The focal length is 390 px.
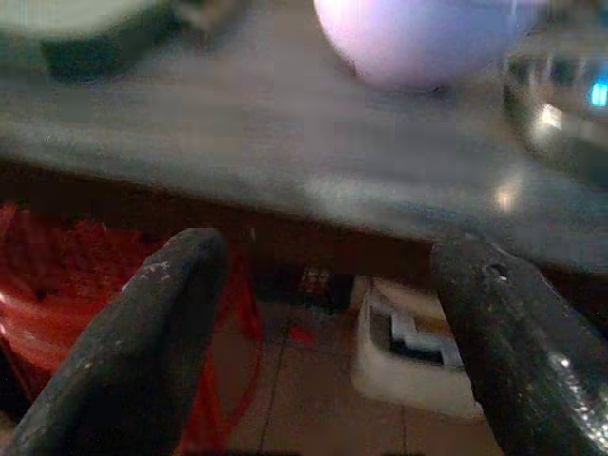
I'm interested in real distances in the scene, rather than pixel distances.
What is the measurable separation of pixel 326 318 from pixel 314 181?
0.77 metres

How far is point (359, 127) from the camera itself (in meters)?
0.21

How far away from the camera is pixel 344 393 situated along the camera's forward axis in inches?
32.76

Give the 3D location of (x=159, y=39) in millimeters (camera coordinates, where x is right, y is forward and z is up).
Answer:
(-97, 250, 123)

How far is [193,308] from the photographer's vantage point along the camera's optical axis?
0.07 m

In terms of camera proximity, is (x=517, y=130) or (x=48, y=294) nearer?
(x=517, y=130)

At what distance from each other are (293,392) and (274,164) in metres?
0.74

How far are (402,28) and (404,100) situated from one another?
0.145 ft

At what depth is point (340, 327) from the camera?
35.69 inches

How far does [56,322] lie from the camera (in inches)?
15.98

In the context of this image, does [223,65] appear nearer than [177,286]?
No

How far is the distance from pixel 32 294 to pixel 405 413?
0.73 m

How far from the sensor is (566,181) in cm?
20.4

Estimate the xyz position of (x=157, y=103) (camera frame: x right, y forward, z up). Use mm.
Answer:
(-81, 206, 67)

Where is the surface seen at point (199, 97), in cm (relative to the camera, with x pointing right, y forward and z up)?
(-6.1, 21.5, 7.3)

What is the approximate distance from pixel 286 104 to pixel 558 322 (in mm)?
189

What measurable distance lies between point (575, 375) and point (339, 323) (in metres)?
0.88

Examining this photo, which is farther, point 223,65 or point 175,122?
point 223,65

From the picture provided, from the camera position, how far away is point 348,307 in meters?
0.92

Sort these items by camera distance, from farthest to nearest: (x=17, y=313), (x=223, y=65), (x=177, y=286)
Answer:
1. (x=17, y=313)
2. (x=223, y=65)
3. (x=177, y=286)

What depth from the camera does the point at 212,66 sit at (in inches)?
9.44

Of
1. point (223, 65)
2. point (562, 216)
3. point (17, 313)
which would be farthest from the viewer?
point (17, 313)

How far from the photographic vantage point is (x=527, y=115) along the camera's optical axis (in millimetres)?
196
